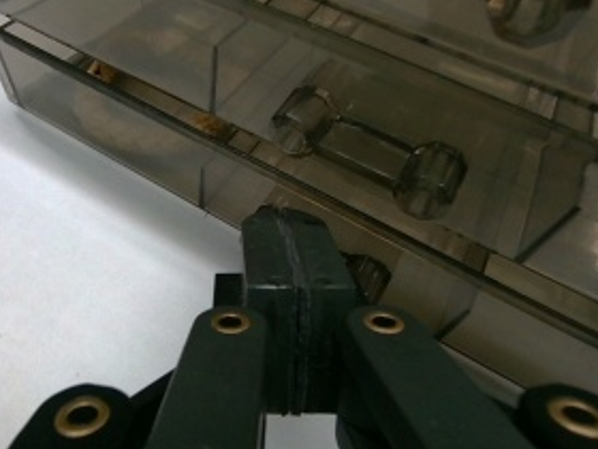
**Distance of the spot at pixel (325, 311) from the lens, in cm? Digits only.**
7.6

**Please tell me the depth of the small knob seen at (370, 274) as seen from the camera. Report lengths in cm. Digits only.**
9.5

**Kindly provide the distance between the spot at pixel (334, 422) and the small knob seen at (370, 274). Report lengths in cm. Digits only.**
3.5

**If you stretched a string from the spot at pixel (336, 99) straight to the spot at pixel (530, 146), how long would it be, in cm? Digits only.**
3.3

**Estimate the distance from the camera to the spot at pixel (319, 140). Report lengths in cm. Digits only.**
8.6

